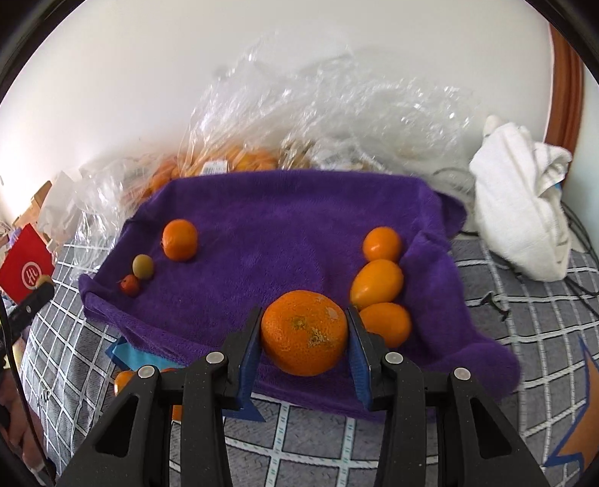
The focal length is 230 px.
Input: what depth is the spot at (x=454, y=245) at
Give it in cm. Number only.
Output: 18.8
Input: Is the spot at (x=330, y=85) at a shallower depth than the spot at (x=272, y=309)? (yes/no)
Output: no
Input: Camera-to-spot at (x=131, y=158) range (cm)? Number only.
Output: 33.7
